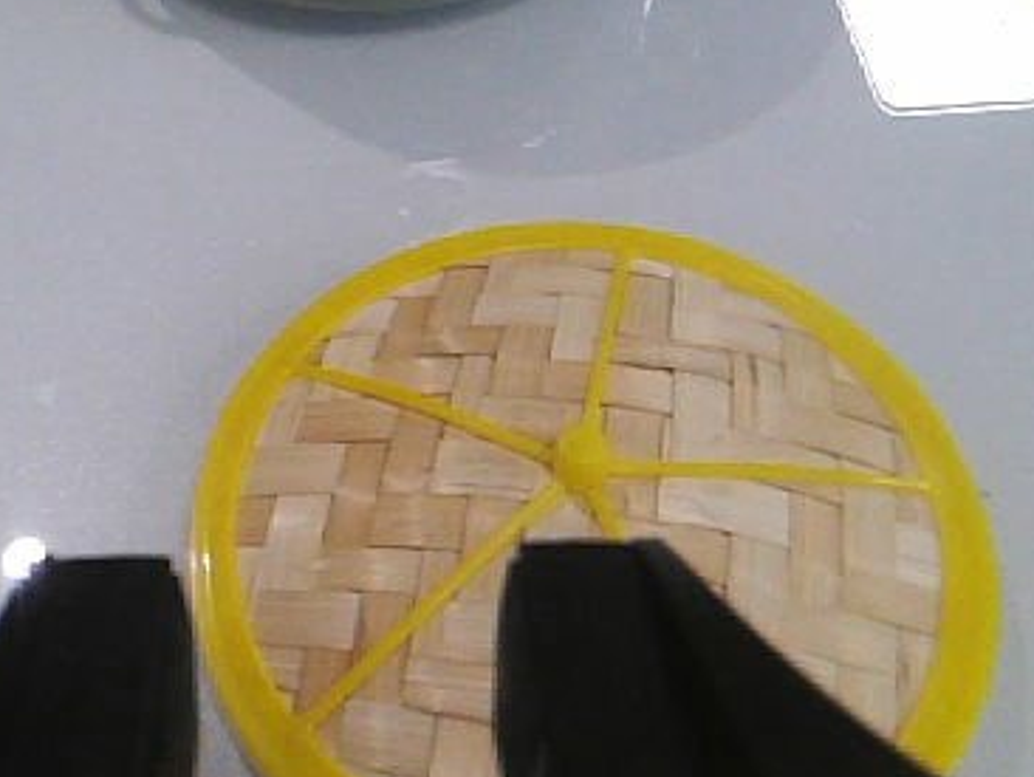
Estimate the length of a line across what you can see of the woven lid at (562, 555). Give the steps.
Real span ~ 21.8 cm
Edge pixels: (222, 691), (931, 408)
Span in pixels = sqrt((931 - 222)**2 + (691 - 408)**2) = 763 px
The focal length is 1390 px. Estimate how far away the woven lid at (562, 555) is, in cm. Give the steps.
Depth = focal length * real span / span in pixels = 1390 * 21.8 / 763 = 39.7 cm
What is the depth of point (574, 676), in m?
0.091
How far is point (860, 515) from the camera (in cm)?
37.7
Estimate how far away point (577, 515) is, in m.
0.369
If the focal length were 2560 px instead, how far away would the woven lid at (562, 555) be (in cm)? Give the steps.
Depth = focal length * real span / span in pixels = 2560 * 21.8 / 763 = 73.1 cm
